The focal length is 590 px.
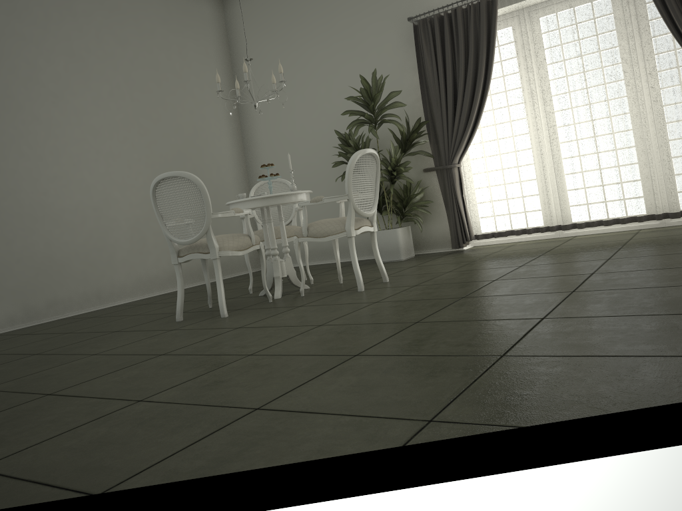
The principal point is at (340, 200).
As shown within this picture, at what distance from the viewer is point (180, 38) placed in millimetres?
7569

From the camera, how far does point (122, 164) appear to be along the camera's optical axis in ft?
21.5

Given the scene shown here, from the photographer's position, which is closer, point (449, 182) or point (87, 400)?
point (87, 400)

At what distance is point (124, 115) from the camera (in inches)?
263

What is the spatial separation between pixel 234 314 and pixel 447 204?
10.2 feet

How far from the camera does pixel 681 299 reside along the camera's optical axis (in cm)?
254

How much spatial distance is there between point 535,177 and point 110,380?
4687 millimetres

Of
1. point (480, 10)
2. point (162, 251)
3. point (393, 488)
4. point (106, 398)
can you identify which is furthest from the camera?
point (162, 251)

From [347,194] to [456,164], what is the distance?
2265mm

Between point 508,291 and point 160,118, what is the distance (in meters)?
5.08

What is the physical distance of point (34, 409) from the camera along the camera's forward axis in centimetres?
233

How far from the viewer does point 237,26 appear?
8210mm

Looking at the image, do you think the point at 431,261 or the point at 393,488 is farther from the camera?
the point at 431,261

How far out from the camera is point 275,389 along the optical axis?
2.09 metres

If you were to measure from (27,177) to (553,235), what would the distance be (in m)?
5.36

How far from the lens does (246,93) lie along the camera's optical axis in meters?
8.19

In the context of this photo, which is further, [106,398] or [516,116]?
[516,116]

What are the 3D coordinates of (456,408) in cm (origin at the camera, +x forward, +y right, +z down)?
(163, 32, 58)

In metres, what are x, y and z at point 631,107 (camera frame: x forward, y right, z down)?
(5.59, 2.76, -0.88)

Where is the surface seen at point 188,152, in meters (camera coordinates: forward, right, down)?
(7.40, -1.92, -0.60)

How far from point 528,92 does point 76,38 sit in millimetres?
4817

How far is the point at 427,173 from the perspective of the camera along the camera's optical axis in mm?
6787

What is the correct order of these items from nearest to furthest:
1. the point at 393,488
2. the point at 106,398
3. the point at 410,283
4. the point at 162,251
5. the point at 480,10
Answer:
the point at 393,488
the point at 106,398
the point at 410,283
the point at 480,10
the point at 162,251
